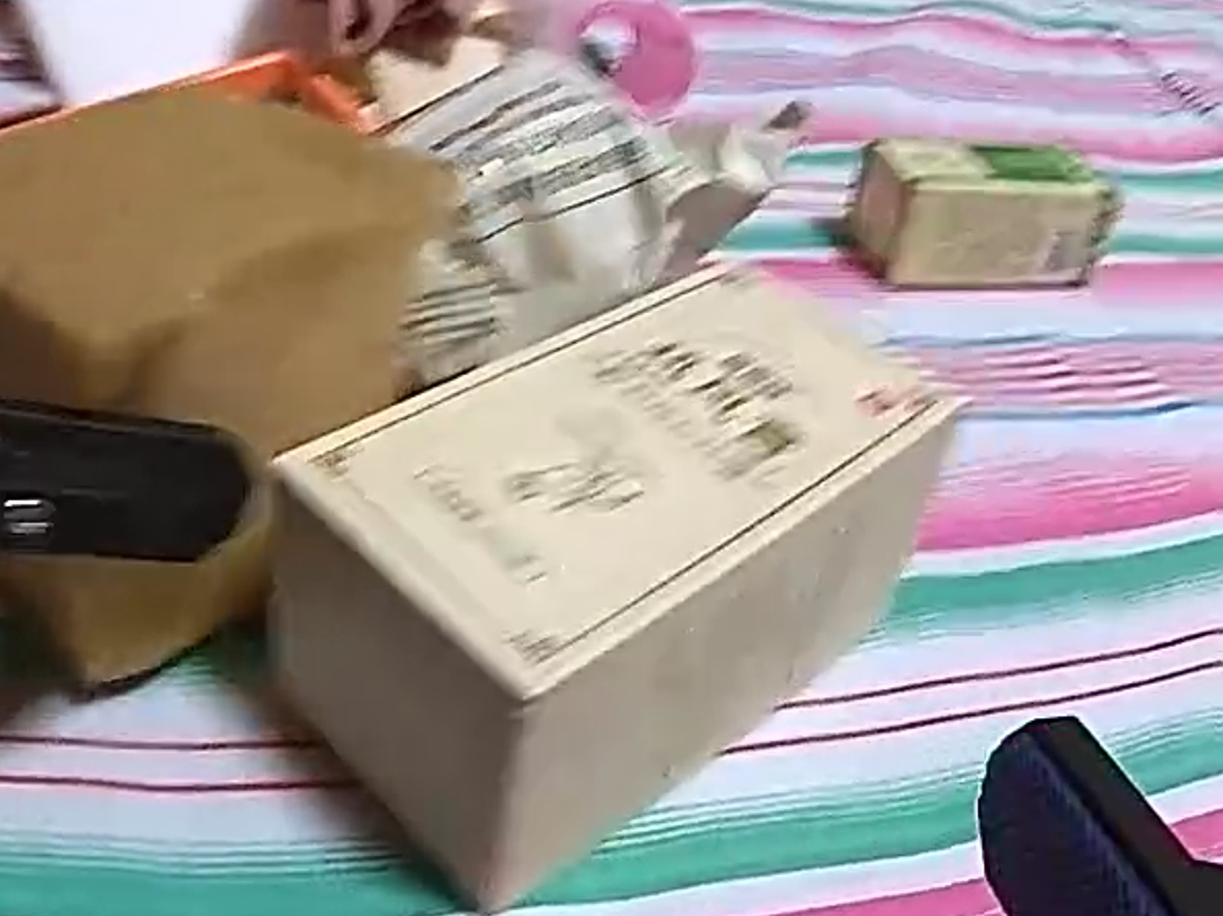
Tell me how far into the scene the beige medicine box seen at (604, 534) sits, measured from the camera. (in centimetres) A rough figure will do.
Approx. 16 cm
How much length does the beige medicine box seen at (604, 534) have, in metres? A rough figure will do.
Approx. 0.11 m
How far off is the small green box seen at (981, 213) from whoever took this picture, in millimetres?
Approx. 309 mm
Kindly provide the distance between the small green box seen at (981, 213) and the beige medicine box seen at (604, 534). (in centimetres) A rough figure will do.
Approx. 20 cm
